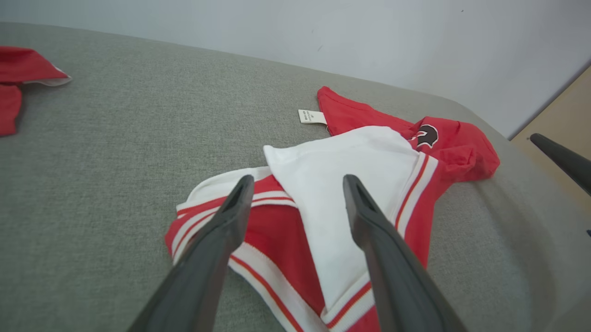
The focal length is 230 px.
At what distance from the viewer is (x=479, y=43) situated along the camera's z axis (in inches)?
26.74

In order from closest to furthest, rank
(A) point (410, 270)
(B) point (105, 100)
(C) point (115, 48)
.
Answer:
(A) point (410, 270)
(B) point (105, 100)
(C) point (115, 48)

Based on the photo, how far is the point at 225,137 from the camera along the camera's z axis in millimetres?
199

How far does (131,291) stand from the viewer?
0.114 m

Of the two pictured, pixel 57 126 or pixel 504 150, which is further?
pixel 504 150

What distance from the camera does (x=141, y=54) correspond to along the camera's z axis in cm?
26.5

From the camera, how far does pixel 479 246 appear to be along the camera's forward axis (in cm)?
21.7

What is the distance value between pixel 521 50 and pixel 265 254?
1.120 metres

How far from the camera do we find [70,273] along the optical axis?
0.362 ft

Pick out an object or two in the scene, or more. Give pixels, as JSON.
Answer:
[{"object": "white panel", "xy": [341, 175]}]

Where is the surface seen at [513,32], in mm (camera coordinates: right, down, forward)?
(717, -414, 683)

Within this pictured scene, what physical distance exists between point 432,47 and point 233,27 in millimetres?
564

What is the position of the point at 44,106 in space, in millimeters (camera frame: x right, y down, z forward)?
(-195, -41, 167)

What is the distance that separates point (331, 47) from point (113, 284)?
60.1 centimetres

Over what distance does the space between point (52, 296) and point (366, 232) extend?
0.498 ft

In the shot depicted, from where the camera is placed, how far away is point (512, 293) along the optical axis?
0.643ft

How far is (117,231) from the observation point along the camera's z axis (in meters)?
0.128
